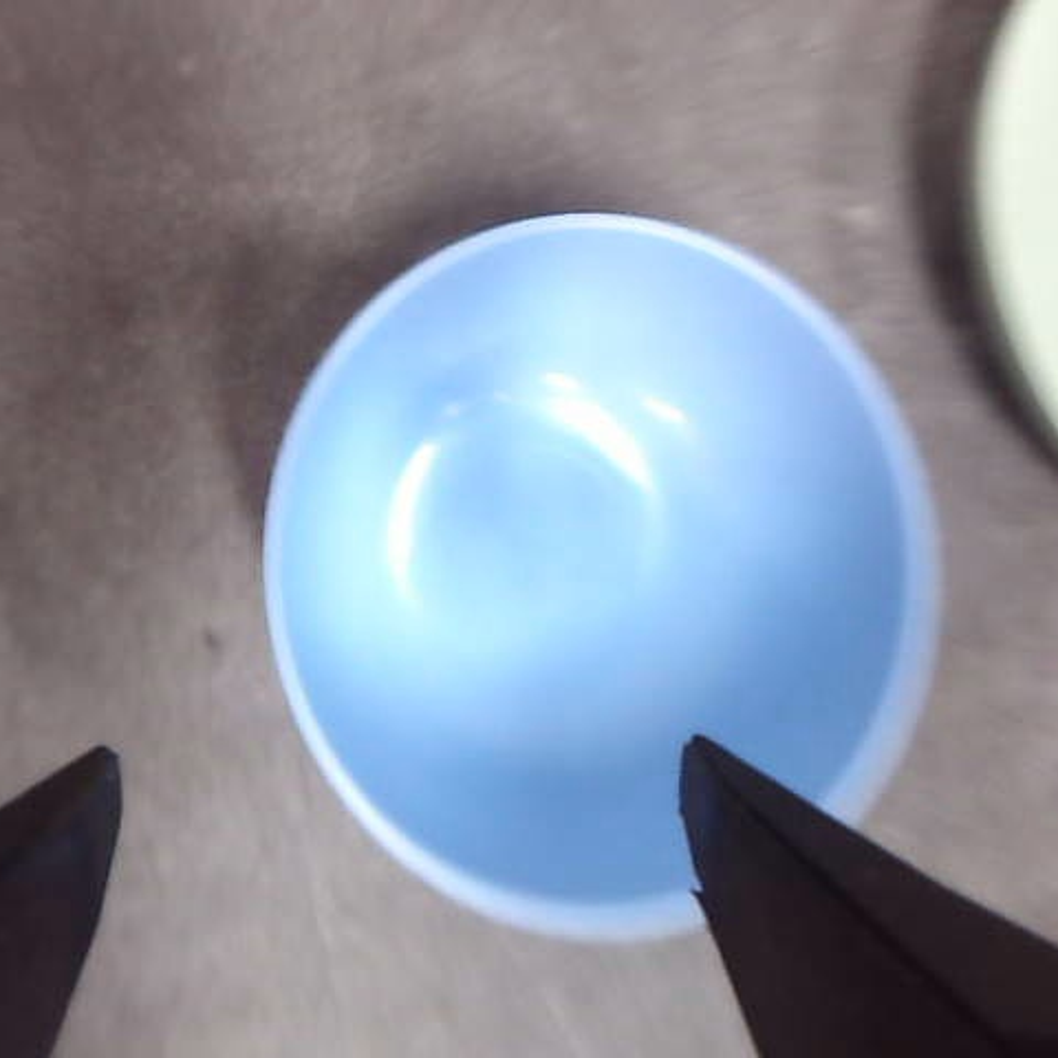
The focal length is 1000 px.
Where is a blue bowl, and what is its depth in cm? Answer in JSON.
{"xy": [598, 563], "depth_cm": 24.5}
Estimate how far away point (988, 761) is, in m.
0.272
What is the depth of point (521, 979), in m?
0.245
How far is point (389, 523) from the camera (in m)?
0.233
